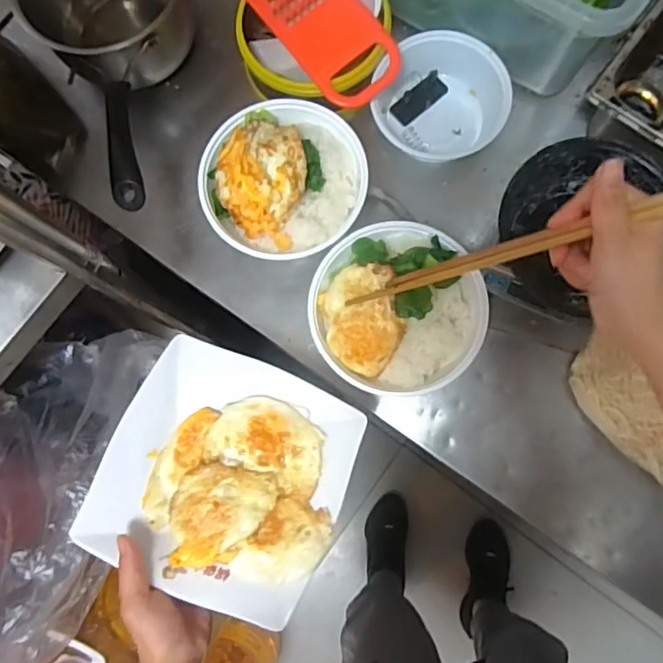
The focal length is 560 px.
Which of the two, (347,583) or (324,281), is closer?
(324,281)

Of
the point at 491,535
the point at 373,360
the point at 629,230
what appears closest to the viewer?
the point at 629,230

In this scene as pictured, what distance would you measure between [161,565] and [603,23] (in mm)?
602

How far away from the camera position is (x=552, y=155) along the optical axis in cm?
53.0

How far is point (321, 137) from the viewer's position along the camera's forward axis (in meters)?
0.575

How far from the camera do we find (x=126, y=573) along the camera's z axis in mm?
434

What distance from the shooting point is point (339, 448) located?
0.497m

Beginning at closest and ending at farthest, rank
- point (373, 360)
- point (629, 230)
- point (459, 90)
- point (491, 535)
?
point (629, 230) < point (373, 360) < point (459, 90) < point (491, 535)

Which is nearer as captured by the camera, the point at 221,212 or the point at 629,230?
the point at 629,230

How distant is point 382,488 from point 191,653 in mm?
954

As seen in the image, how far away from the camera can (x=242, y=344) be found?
36.03 inches

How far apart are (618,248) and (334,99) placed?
341mm

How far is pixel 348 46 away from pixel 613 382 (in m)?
0.429

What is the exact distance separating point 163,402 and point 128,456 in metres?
0.054

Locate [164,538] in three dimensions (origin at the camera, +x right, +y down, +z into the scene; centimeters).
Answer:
(-14.1, 17.5, 47.2)

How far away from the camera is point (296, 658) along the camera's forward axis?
1.366 m

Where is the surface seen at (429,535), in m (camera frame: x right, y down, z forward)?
(0.234, 0.489, 1.337)

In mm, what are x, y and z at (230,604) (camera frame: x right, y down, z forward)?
(-83, 225, 459)

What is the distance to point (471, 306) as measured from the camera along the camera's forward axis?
548 mm

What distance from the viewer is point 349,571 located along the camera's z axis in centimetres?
134.4

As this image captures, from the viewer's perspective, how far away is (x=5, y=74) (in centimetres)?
57.8

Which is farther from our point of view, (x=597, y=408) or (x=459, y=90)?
(x=459, y=90)

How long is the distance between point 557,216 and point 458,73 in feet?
1.039
